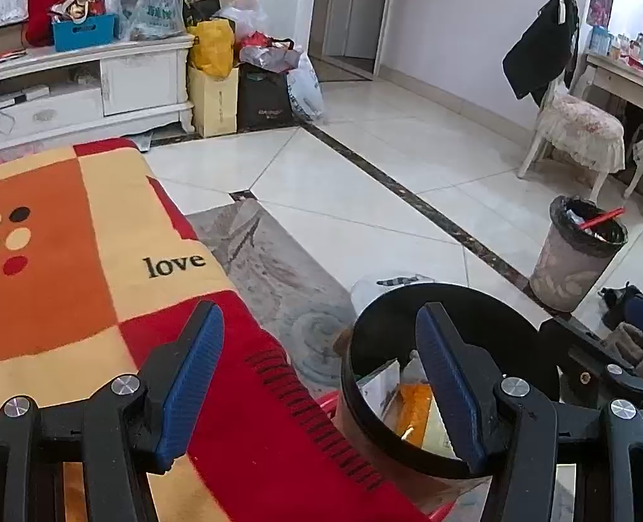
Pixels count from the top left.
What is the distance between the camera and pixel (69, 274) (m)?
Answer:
The distance from the camera to pixel (69, 274) is 0.30 m.
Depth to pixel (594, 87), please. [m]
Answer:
The estimated depth of pixel (594, 87) from the camera is 2.12 m.
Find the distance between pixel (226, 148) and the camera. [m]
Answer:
The picture puts pixel (226, 148) at a depth of 1.69 m.
